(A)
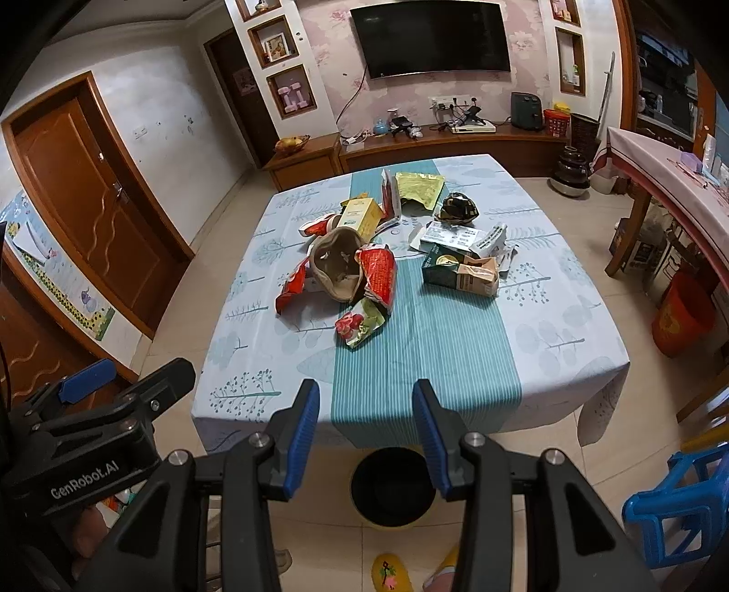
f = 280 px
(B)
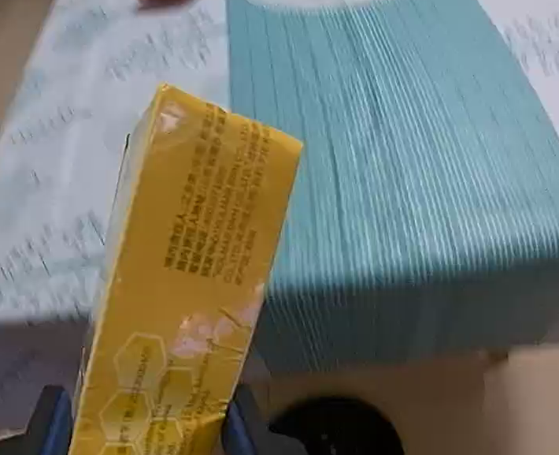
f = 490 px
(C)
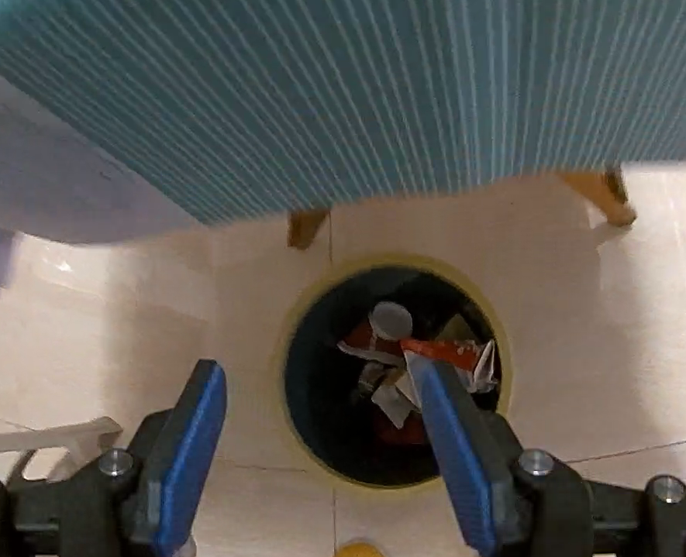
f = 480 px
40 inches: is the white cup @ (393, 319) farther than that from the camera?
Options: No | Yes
No

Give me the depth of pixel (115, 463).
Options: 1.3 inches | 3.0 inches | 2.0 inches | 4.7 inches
3.0 inches

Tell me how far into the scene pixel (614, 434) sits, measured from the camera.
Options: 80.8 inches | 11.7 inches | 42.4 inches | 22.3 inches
22.3 inches

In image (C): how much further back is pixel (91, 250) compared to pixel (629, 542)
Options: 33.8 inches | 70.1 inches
33.8 inches

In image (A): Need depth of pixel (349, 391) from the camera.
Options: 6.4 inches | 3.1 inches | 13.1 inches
13.1 inches

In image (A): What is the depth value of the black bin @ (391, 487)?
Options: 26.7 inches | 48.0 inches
26.7 inches

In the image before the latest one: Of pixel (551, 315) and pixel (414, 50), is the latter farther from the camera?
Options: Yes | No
Yes

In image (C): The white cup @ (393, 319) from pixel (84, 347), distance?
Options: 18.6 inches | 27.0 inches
27.0 inches

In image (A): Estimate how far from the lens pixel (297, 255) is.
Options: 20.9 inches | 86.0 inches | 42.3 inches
20.9 inches

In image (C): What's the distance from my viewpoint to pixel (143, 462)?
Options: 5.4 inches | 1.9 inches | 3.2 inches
3.2 inches

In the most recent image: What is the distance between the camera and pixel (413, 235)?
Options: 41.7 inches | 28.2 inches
28.2 inches

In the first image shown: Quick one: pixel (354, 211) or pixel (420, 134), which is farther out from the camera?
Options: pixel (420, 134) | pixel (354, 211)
pixel (420, 134)

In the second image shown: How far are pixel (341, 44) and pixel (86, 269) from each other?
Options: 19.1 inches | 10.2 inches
10.2 inches

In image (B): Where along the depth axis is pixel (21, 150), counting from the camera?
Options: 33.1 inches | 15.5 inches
15.5 inches

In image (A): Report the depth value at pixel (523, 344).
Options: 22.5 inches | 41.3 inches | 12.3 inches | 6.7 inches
12.3 inches

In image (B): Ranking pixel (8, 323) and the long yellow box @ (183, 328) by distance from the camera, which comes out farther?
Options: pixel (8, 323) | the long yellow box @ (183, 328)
pixel (8, 323)

